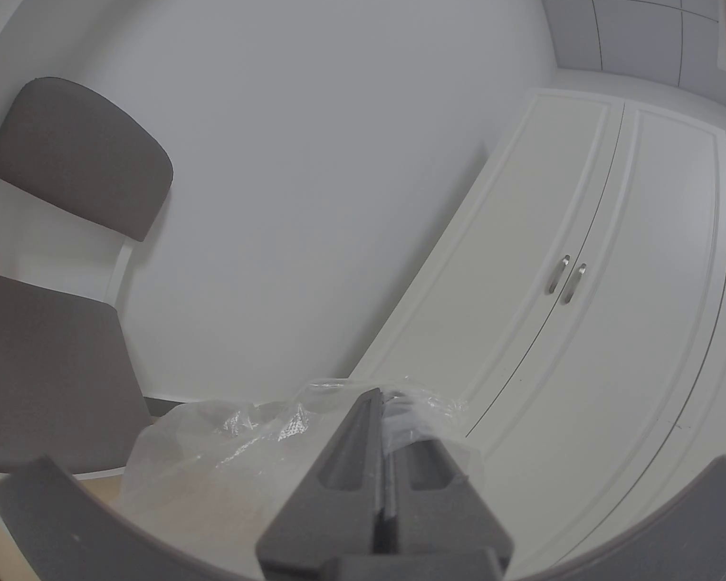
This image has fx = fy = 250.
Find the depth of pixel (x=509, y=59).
79 centimetres.
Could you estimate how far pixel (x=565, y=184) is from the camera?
52 centimetres.
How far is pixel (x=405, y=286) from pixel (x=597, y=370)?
83 centimetres.
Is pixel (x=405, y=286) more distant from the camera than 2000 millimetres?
No.
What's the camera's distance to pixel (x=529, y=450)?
43 centimetres.
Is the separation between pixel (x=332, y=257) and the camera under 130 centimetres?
Yes.
